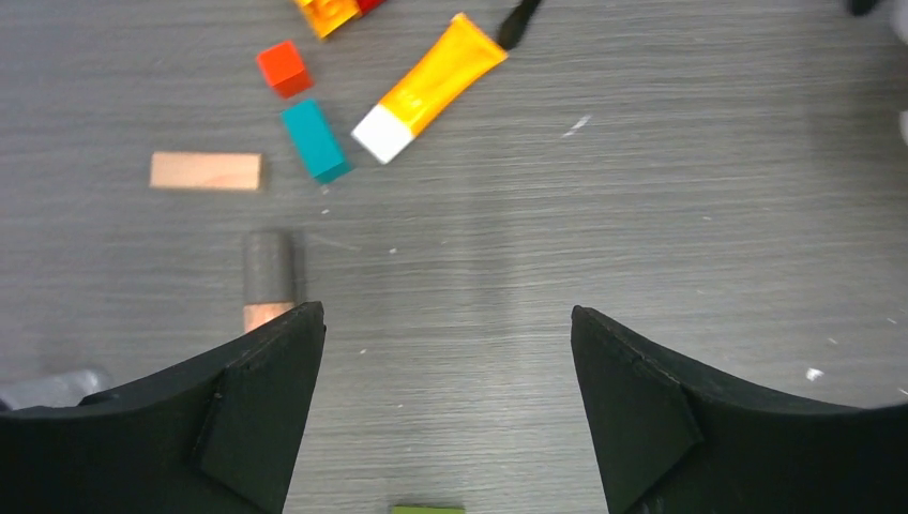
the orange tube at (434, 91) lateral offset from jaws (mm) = left by 11
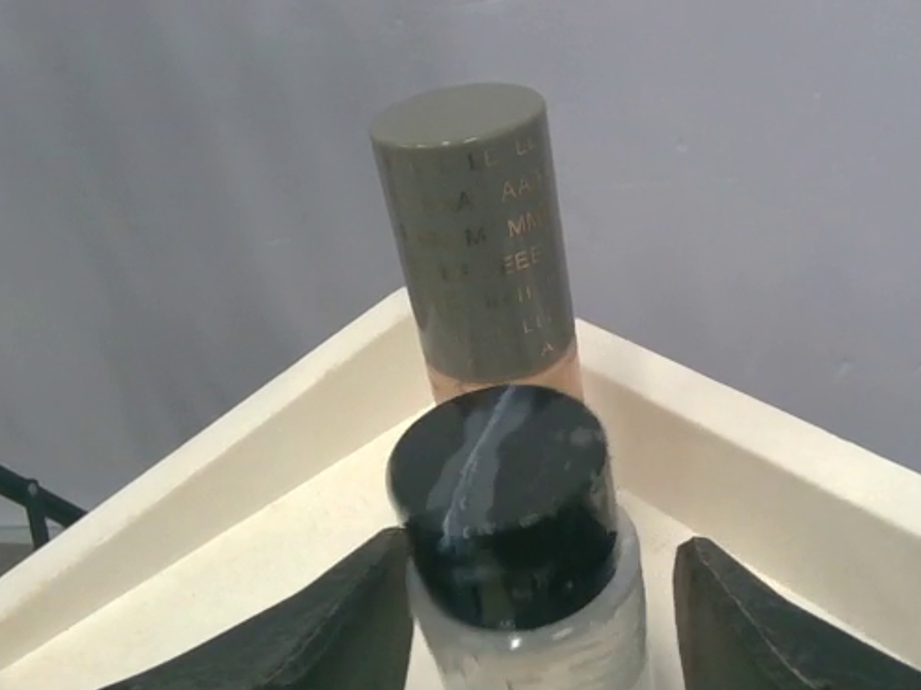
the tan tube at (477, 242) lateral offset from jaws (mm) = left by 10
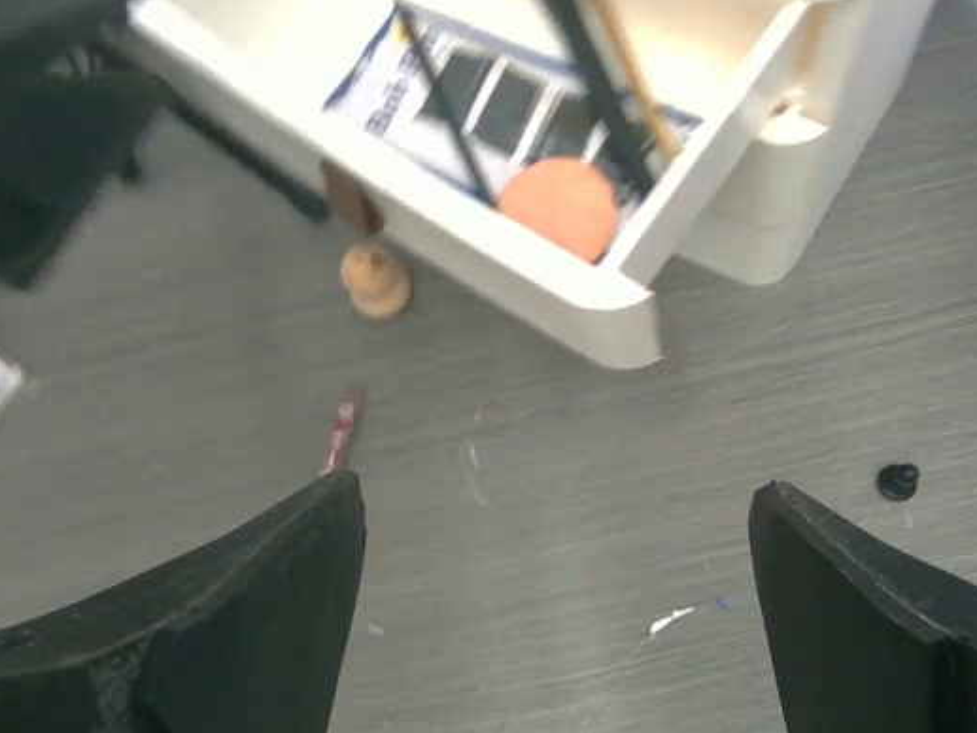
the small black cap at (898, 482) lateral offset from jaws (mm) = right by 183
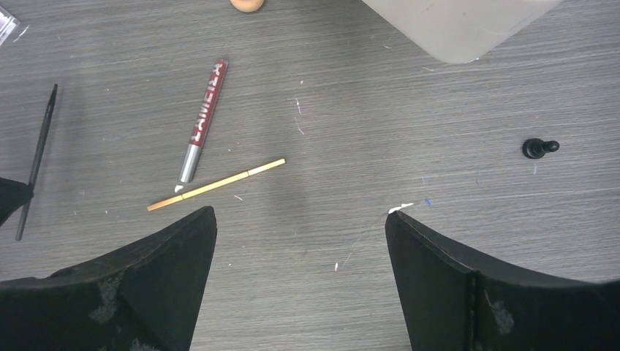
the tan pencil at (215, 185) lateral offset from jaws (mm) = left by 90
